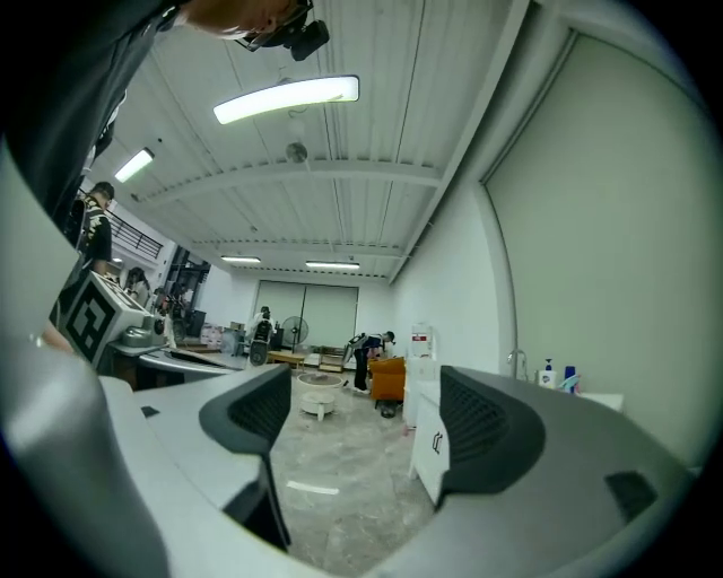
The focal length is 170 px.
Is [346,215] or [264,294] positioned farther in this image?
[264,294]

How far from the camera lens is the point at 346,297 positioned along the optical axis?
5016 mm

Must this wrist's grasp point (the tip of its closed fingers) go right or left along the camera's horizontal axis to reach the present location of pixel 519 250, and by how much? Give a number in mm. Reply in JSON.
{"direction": "right", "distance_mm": 1126}

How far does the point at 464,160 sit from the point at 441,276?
128.7cm

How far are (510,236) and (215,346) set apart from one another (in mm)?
5842

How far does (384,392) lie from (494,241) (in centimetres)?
220.0

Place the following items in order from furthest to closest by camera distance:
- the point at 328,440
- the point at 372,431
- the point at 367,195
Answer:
the point at 367,195 > the point at 372,431 > the point at 328,440

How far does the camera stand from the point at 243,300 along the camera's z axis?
14.831 feet

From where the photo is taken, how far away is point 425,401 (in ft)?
2.99

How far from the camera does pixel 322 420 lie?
1638 mm

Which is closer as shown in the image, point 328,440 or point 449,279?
point 328,440

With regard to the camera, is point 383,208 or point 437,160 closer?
point 437,160

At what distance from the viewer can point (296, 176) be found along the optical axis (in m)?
1.58

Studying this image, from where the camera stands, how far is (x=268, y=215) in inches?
98.33

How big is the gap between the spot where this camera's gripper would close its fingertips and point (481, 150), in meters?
1.83

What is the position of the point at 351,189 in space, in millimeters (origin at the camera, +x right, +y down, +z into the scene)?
(-145, -1233, 2011)

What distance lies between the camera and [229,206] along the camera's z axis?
2.20 metres

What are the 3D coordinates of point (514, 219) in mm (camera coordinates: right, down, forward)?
(1135, -494, 984)

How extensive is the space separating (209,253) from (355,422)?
506.6 cm

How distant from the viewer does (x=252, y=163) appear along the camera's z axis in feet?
5.00

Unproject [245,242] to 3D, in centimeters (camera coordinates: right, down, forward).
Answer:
(-260.3, -95.6, 328.6)

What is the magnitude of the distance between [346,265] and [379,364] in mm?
2015

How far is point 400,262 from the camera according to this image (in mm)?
3550

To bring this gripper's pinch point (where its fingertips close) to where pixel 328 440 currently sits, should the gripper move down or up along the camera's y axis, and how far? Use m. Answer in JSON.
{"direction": "down", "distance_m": 1.406}

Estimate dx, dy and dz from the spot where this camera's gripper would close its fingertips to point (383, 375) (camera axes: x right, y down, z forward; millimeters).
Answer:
(288, 1201, 2092)

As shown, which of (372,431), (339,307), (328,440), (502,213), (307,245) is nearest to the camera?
(502,213)

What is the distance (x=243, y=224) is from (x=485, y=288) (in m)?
3.70
